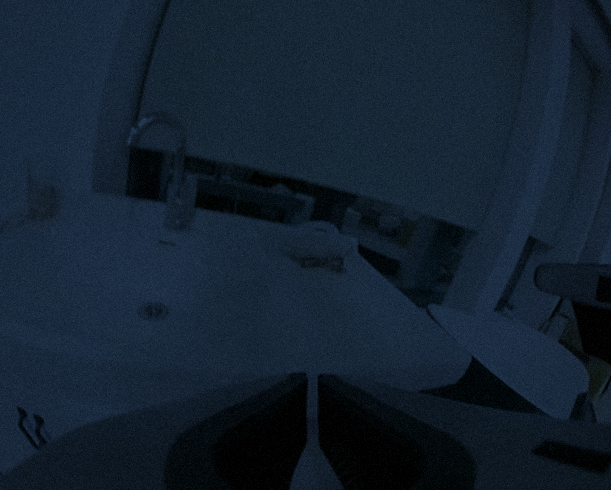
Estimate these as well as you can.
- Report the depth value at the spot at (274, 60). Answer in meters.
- ~0.668m
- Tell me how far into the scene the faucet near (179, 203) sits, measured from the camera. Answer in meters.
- ~0.498m
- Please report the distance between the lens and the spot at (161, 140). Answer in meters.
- ~0.675m
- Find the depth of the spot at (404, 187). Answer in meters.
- ~0.925m
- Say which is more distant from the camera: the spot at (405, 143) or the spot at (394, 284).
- the spot at (394, 284)
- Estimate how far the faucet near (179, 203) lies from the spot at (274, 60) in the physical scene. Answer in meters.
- ~0.548m
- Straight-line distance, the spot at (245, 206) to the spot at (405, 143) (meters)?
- ~0.900m
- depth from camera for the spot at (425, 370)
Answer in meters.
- ~0.282m
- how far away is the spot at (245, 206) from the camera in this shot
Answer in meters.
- ~1.365m
